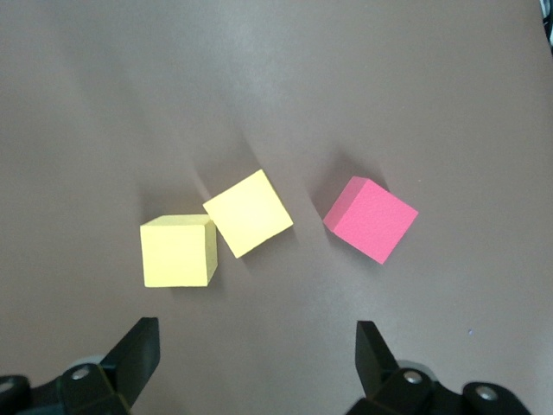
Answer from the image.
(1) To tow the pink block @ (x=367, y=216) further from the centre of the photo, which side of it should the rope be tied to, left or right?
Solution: right
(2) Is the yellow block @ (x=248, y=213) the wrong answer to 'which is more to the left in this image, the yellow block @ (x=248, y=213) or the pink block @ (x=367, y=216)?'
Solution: no
